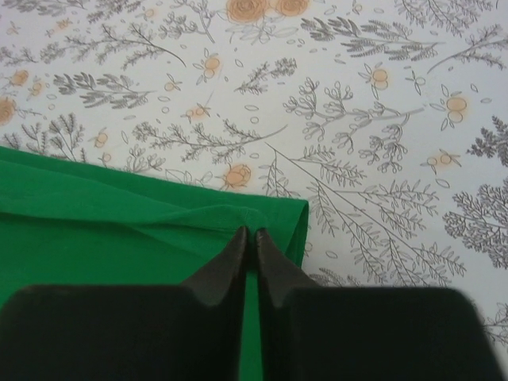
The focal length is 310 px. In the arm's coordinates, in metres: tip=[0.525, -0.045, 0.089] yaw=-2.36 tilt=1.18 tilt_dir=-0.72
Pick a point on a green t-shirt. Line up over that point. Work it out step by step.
Green t-shirt: at (82, 224)
Going straight down, the gripper lands at: (269, 252)
Offset right in the picture ≈ -0.158 m
Offset up in the picture ≈ 0.027 m
Picture right, in the arm's axes = (cos(yaw), sin(yaw)) = (cos(-2.36), sin(-2.36)) = (-0.710, -0.704)
Picture up, in the arm's axes = (-sin(yaw), cos(yaw)) = (0.704, -0.710)
Move = offset right × picture right + offset up × picture up = -0.158 × (-0.710, -0.704) + 0.027 × (0.704, -0.710) = (0.131, 0.092) m
Goal = tip + move = (0.525, -0.045) + (0.131, 0.092) = (0.656, 0.047) m
Distance to move = √(0.131² + 0.092²) = 0.160 m
Already lined up (within 0.02 m)? 0.160 ≥ 0.02, so no
